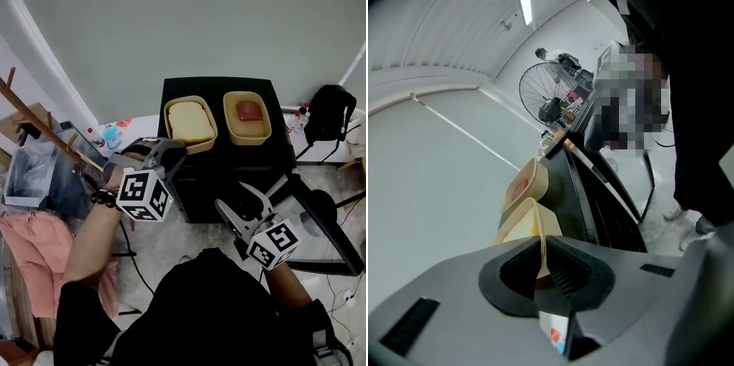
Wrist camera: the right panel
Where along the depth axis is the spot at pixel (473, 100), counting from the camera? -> about 50.9 inches
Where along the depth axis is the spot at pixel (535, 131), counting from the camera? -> about 97.9 inches
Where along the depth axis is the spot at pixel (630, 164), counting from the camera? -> about 48.6 inches
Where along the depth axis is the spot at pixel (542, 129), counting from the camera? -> about 105.9 inches
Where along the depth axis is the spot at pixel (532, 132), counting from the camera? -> about 90.9 inches
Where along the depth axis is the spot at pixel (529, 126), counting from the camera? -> about 94.9 inches
